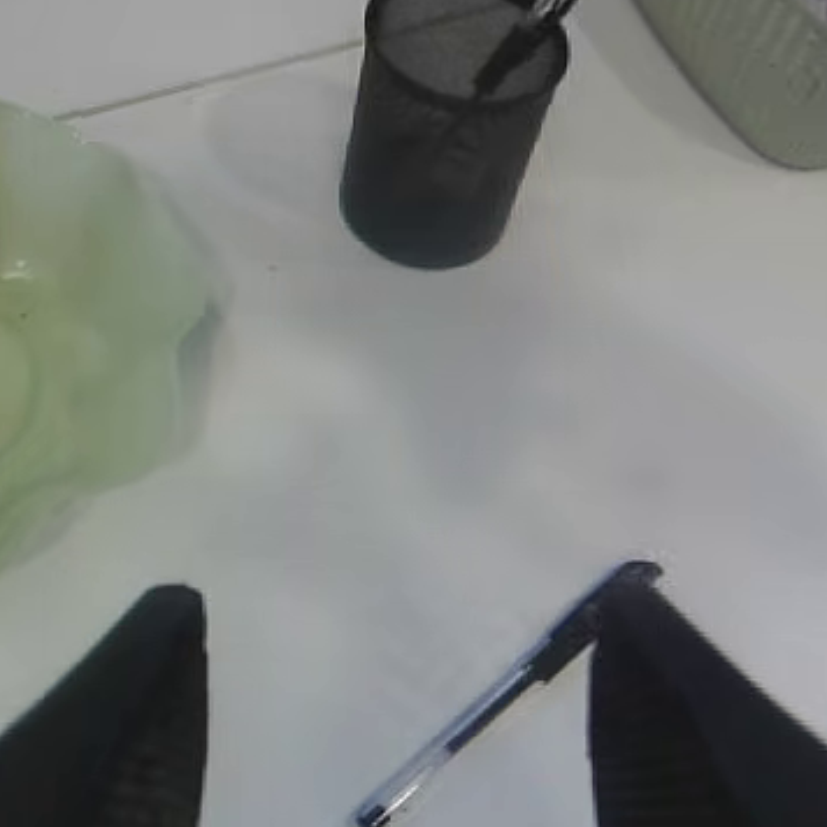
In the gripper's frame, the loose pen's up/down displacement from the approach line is 18.3 centimetres down.
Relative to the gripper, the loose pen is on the right.
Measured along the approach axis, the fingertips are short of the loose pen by 22.9 centimetres.
